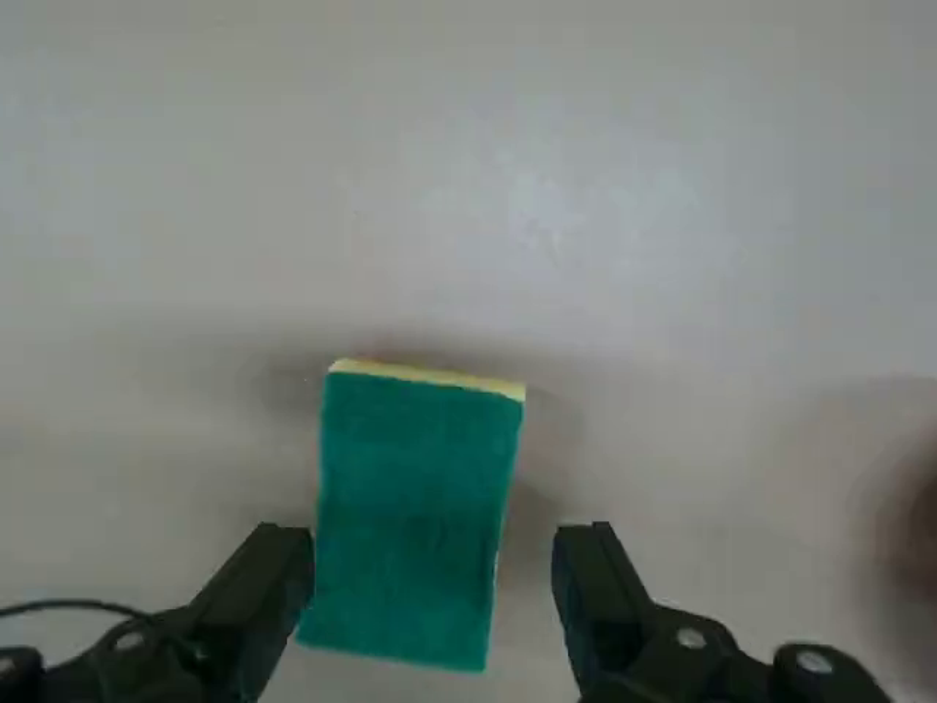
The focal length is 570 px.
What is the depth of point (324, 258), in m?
0.21
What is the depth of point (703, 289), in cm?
20.8
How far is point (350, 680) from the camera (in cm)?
22.7
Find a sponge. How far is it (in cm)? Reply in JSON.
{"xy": [417, 450], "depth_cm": 18.6}
